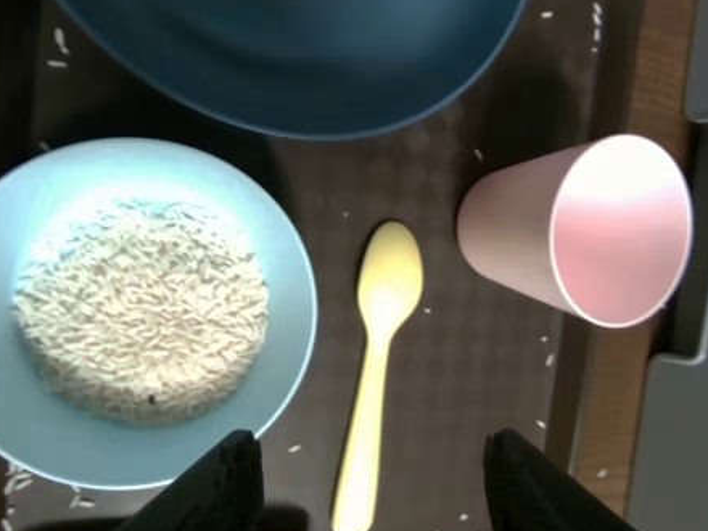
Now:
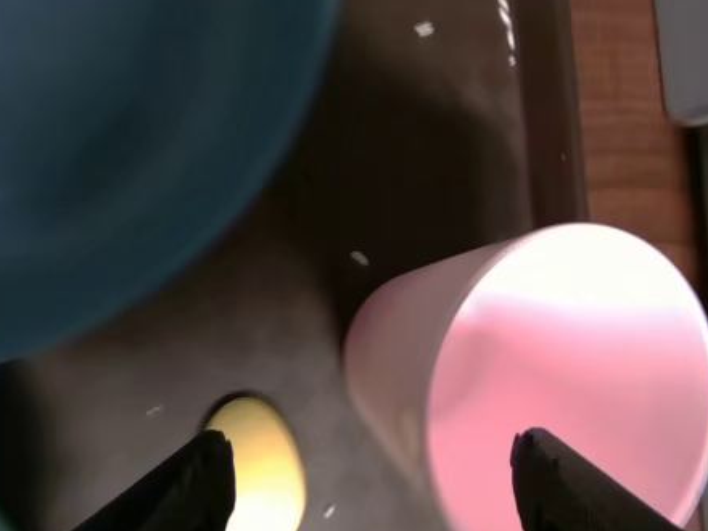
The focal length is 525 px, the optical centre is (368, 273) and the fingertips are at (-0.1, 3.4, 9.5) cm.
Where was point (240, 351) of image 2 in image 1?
[399, 194]
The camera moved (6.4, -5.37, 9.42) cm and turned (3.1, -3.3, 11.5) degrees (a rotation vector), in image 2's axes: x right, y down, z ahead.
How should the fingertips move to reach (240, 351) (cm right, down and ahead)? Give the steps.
In image 1: (399, 194)
Lens distortion: small
With the camera's turn undone = (399, 194) rotated by (-3.1, 3.3, -11.5) degrees = (415, 215)
Disparity in x = 415 − 240 = 175 px
Pixels from centre = 415 − 368 = 47 px
Depth = (focal length × move right − pixels from centre × move ahead) / disparity = (525 × 6.4 − 47 × 9.42) / 175 = (3360 − 442.74) / 175 = 2917.26 / 175 = 16.7 cm
Right of the camera = (x − centre x) × depth / focal length = (240 − 368) × 16.7 / 525 = -4.1 cm
Down from the camera = (y − centre y) × depth / focal length = (351 − 273) × 16.7 / 525 = 2.5 cm
Offset = (right, down, depth) − fingertips = (-4.1, 2.5, 16.7) − (-0.1, 3.4, 9.5) = (-4.0, -0.9, 7.2) cm
Between the fingers? no
